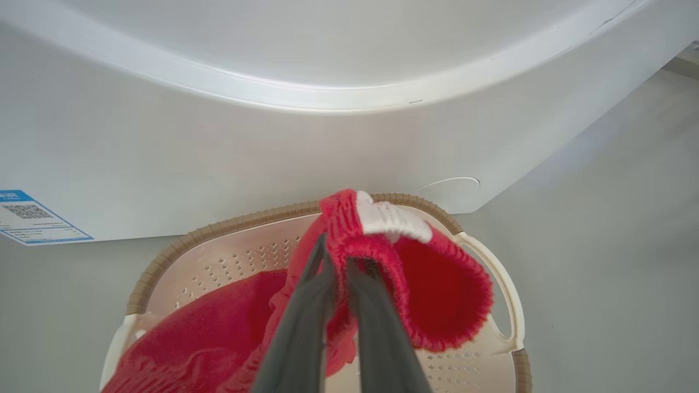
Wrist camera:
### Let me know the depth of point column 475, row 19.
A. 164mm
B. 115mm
A. 164mm

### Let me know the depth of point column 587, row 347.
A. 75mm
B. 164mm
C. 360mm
C. 360mm

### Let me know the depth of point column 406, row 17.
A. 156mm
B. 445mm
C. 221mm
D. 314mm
A. 156mm

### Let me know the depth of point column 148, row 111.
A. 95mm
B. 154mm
B. 154mm

